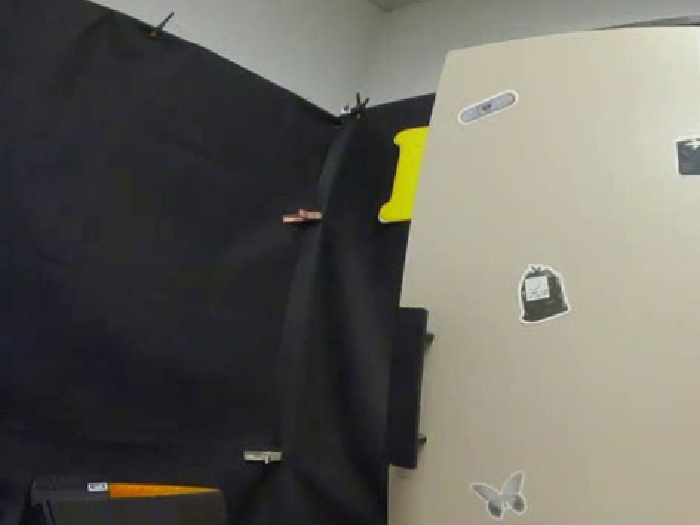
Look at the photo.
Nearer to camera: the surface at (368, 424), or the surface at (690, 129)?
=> The surface at (690, 129)
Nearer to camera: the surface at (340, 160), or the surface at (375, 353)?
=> The surface at (375, 353)
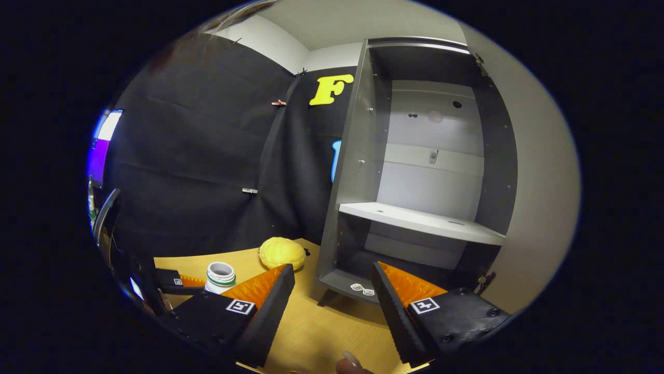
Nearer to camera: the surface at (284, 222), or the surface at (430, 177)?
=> The surface at (430, 177)
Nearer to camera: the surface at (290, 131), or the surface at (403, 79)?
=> The surface at (403, 79)
